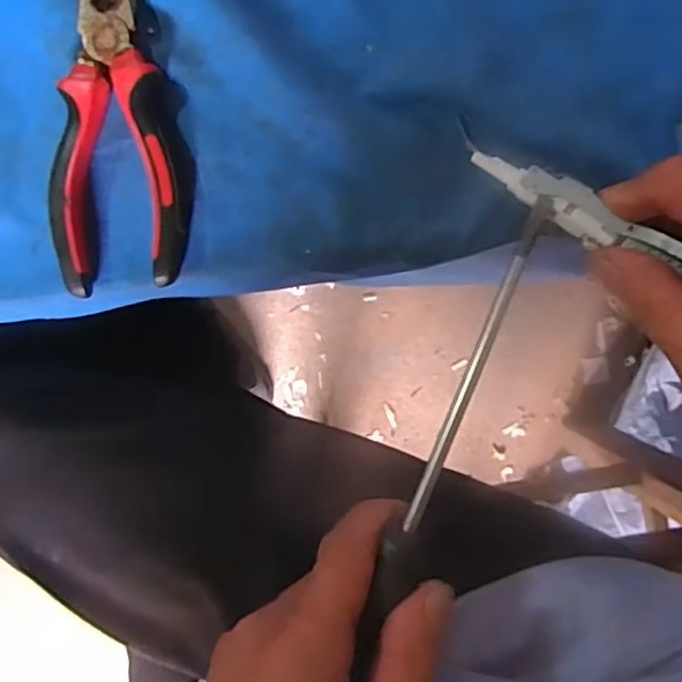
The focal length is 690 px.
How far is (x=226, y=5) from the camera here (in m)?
0.30

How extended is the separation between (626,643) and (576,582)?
0.03 metres

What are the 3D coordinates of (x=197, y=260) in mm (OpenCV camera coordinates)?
(-67, -38, 314)

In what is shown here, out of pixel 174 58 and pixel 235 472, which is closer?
pixel 174 58

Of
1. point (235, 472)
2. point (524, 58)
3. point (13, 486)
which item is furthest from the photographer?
point (235, 472)

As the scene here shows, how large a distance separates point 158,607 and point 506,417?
2.231 ft

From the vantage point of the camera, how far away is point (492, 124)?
29.8 cm

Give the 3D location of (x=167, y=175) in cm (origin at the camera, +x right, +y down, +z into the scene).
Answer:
(-7.8, -7.4, 29.5)

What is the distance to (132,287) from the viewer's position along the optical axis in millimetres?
319

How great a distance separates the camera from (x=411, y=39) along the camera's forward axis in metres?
0.30

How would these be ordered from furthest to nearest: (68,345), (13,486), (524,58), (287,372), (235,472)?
(287,372)
(235,472)
(68,345)
(13,486)
(524,58)

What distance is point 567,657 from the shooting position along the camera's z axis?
1.147 feet

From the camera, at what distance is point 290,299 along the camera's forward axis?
0.95 metres

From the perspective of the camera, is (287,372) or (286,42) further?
(287,372)

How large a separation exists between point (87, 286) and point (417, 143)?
16.4 cm

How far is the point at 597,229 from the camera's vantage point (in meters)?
0.29

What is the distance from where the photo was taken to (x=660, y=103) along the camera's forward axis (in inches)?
11.92

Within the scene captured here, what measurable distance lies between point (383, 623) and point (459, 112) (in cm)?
20.8

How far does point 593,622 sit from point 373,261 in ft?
0.65

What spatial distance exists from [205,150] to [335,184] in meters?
0.06

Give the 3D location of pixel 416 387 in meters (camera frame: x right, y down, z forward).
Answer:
(0.097, 0.056, 0.958)

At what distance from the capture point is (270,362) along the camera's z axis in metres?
0.96

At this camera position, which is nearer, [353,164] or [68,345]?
[353,164]
